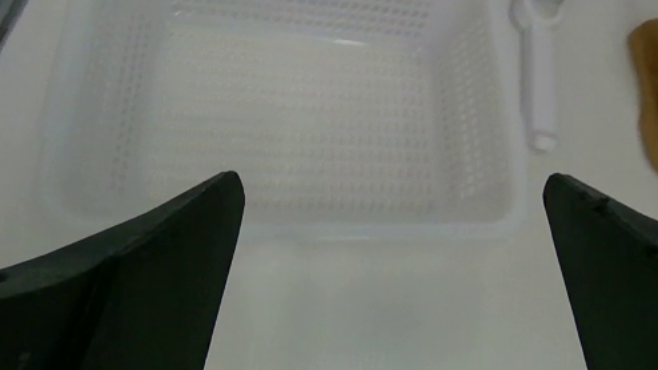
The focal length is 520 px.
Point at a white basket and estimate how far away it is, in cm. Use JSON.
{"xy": [329, 73], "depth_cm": 52.1}
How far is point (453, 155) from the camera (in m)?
0.502
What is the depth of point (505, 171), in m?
0.430
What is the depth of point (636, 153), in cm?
59.8
